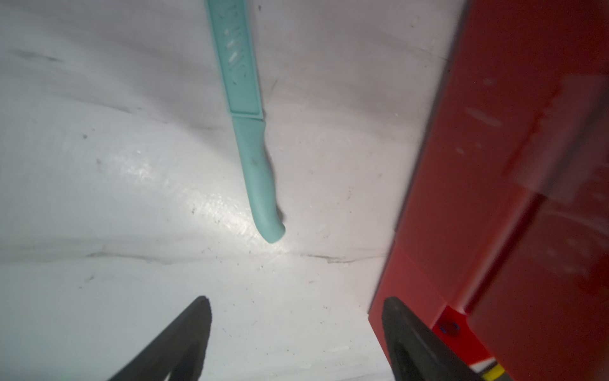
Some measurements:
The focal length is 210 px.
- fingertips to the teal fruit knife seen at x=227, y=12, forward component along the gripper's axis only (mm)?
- 64 mm
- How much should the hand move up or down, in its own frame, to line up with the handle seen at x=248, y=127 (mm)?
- up 61 mm
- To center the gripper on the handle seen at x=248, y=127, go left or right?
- left
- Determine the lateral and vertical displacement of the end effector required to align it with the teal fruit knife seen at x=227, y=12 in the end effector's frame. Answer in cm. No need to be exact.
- left 3 cm, then up 11 cm
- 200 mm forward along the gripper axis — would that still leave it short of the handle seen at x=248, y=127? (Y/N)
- N
